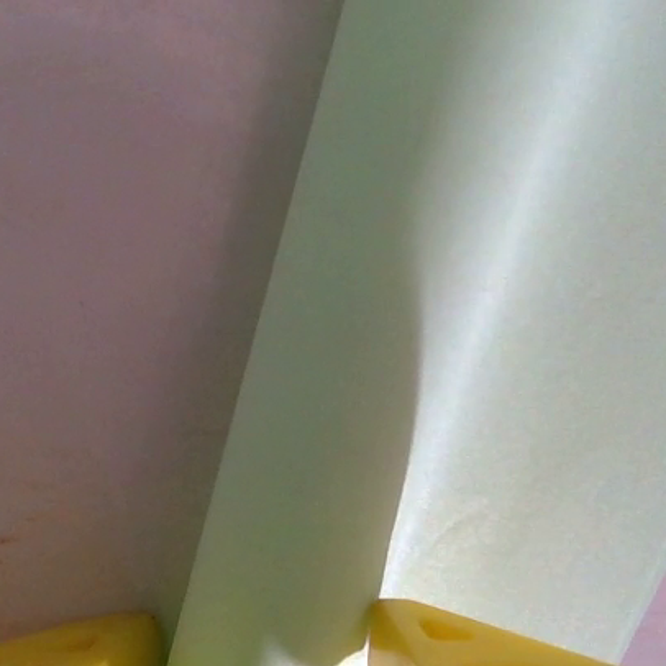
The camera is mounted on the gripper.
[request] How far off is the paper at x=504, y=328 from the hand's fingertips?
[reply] 55 millimetres in a straight line.
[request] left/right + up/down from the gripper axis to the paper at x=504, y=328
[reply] The gripper should go 33 millimetres to the right and 43 millimetres up.
